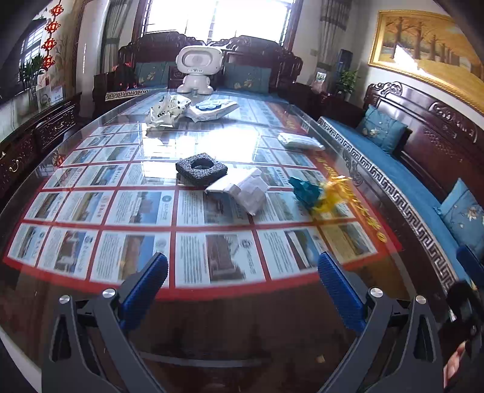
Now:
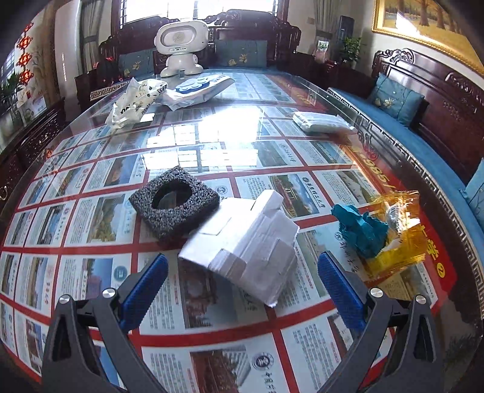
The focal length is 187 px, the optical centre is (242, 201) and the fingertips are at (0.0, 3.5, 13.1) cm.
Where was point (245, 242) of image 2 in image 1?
[241, 182]
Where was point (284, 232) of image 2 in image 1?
[260, 185]
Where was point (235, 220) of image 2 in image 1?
[236, 176]
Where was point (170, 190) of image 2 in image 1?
[199, 164]
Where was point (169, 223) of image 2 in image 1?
[202, 174]
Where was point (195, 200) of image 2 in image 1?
[215, 167]
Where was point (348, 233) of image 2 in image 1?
[297, 192]
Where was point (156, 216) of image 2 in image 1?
[194, 171]
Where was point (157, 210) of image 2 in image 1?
[194, 169]
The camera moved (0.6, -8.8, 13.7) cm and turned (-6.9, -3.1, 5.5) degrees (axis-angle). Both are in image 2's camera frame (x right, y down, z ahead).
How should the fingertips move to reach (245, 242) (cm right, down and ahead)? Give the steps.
Same point in image 1: (241, 182)
Lens distortion: small
With the camera's turn undone = (241, 182) rotated by (6.9, 3.1, -5.5) degrees = (248, 159)
Disparity in y = 159 − 242 = -83 px
Pixels from centre = 159 − 201 = -42 px
Depth = (focal length × move down − pixels from centre × move ahead) ÷ disparity = (187 × (-8.8) − (-42) × 13.7) ÷ (-83) = (-1645.6 − (-575.4)) ÷ (-83) = -1070.2 ÷ (-83) = 12.9 cm
Right of the camera = (x − centre x) × depth ÷ focal length = (245 − 242) × 12.9 ÷ 187 = 0.2 cm
Down from the camera = (y − centre y) × depth ÷ focal length = (242 − 201) × 12.9 ÷ 187 = 2.8 cm
From the fingertips = (right, down, depth) − fingertips = (0.2, 2.8, 12.9) − (0.0, 3.5, 13.1) = (0.2, -0.7, -0.2) cm
Between the fingers? yes
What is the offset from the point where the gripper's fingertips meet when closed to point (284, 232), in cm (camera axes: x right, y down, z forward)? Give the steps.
Same point in image 1: (260, 185)
Lens distortion: small
With the camera's turn undone = (260, 185) rotated by (6.9, 3.1, -5.5) degrees = (268, 160)
Disparity in y = 160 − 232 = -72 px
Pixels from centre = 160 − 201 = -41 px
Depth = (focal length × move down − pixels from centre × move ahead) ÷ disparity = (187 × (-8.8) − (-41) × 13.7) ÷ (-72) = (-1645.6 − (-561.7)) ÷ (-72) = -1083.9 ÷ (-72) = 15.1 cm
Right of the camera = (x − centre x) × depth ÷ focal length = (284 − 242) × 15.1 ÷ 187 = 3.4 cm
Down from the camera = (y − centre y) × depth ÷ focal length = (232 − 201) × 15.1 ÷ 187 = 2.5 cm
From the fingertips = (right, down, depth) − fingertips = (3.4, 2.5, 15.1) − (0.0, 3.5, 13.1) = (3.4, -1.0, 2.0) cm
Between the fingers? no
